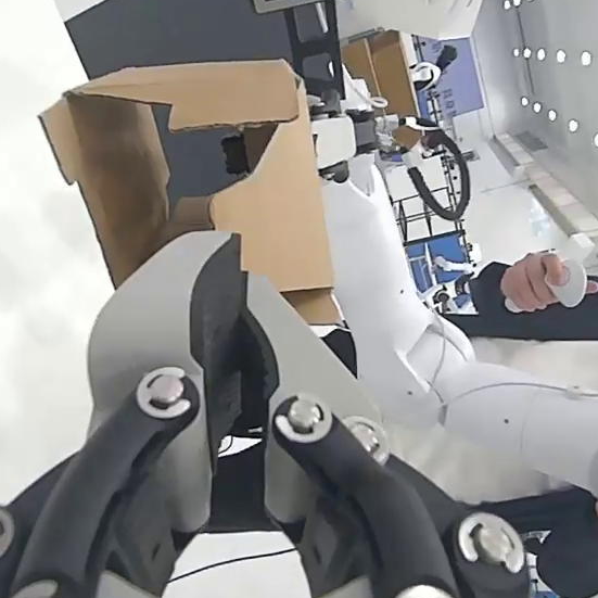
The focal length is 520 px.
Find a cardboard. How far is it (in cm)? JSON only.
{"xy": [105, 141], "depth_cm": 18.2}
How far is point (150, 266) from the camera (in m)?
0.11
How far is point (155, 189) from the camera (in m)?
0.22
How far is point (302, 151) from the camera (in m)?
0.17
